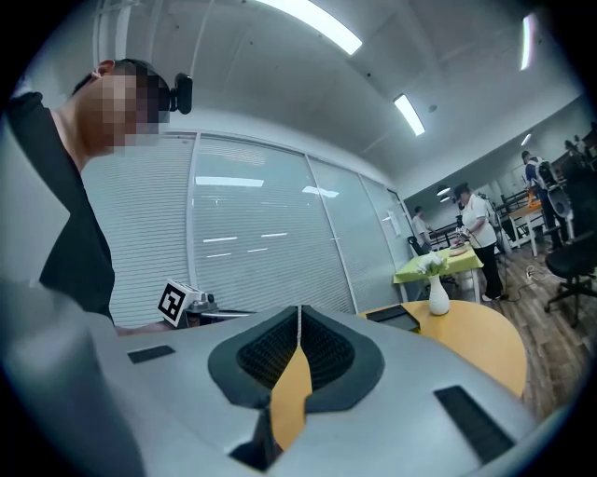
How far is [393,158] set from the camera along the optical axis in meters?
3.276

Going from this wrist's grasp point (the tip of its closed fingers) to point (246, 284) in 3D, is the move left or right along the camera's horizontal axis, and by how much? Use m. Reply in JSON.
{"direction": "left", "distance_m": 0.296}

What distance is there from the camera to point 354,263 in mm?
1300

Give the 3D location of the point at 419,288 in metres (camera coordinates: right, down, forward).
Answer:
(2.284, 0.968, 2.141)

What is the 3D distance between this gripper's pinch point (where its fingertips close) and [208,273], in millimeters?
753

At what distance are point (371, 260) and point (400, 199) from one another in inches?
116.92

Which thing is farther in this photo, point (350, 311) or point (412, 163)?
point (412, 163)

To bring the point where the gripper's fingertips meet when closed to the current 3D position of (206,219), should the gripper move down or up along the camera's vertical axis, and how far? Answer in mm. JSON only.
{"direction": "up", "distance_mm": 164}

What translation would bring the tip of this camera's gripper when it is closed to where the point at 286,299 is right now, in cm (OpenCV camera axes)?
(-7.6, 33.9, 74.5)

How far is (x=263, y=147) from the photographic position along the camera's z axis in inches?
47.46

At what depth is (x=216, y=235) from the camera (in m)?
0.758

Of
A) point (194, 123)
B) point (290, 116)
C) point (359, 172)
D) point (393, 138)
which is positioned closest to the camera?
point (194, 123)

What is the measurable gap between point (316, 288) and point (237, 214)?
2.465 ft

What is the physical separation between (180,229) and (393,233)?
2.685 metres

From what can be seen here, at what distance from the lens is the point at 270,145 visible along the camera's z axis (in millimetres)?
1251

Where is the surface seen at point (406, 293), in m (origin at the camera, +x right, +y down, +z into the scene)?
(1.428, 0.755, 1.561)

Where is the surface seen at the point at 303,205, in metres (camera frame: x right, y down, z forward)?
(0.032, -0.282, 1.204)

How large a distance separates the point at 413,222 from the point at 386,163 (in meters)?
1.889

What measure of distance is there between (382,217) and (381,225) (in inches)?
10.07

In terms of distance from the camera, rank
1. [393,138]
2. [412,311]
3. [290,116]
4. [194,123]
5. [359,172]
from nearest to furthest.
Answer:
[412,311]
[194,123]
[290,116]
[359,172]
[393,138]

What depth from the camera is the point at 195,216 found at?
72.0cm

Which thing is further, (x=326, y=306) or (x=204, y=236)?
(x=326, y=306)

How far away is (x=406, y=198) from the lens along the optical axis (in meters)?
3.219

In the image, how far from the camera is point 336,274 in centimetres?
113.5

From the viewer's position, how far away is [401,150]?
303.5cm

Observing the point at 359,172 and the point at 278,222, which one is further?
the point at 359,172

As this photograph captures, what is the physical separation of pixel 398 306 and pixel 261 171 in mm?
1336
